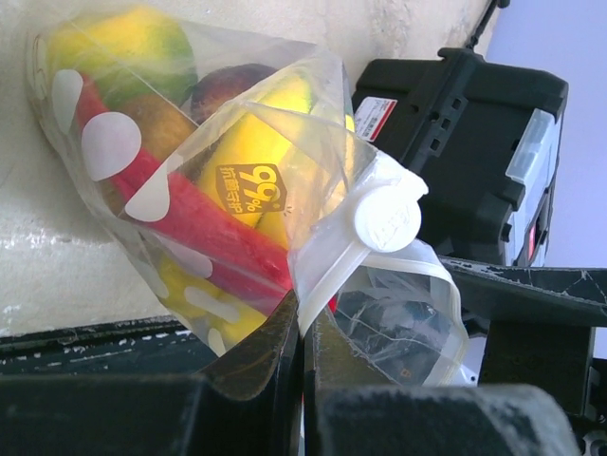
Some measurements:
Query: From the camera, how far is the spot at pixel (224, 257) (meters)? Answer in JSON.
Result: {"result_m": 0.167}
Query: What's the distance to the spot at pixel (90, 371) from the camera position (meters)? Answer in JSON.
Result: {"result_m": 0.311}
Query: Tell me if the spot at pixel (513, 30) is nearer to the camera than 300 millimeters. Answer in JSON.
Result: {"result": false}
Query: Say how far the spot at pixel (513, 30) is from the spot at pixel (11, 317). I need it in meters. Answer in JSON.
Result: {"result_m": 0.904}
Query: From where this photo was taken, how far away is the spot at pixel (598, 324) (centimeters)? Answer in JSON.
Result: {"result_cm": 15.8}
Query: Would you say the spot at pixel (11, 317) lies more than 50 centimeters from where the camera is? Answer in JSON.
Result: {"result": false}
